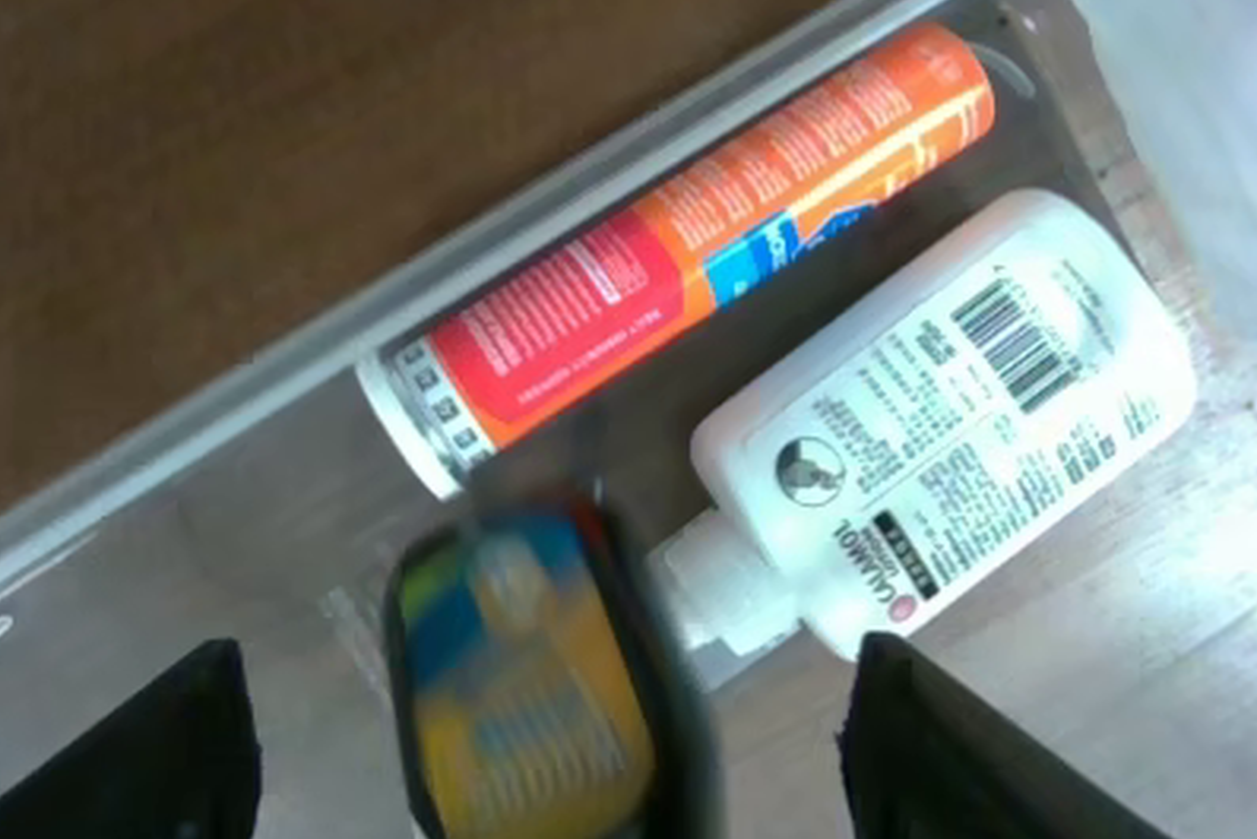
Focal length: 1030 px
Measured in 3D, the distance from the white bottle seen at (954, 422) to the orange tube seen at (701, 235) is 2.5 in.
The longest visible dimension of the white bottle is 4.7 in.
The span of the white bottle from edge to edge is 2.3 in.
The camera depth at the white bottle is 8.1 in.
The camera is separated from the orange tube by 7.9 in.
